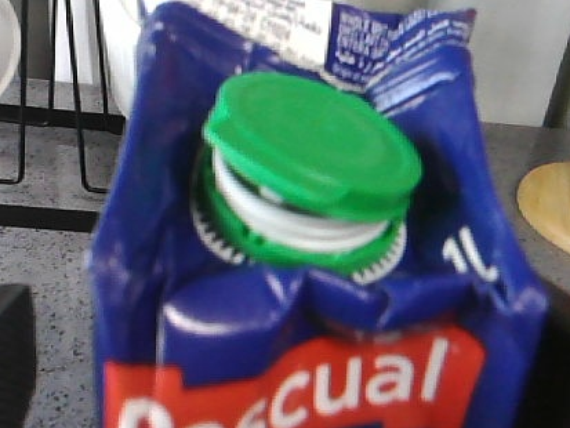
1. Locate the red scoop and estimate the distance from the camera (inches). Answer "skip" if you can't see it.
skip
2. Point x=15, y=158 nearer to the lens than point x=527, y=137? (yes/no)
Yes.
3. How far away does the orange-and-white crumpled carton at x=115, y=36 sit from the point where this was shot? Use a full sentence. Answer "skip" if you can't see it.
skip
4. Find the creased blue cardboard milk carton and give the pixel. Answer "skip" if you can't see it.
x=311, y=329
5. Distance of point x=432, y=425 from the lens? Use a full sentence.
The distance from the camera to point x=432, y=425 is 3.4 inches.
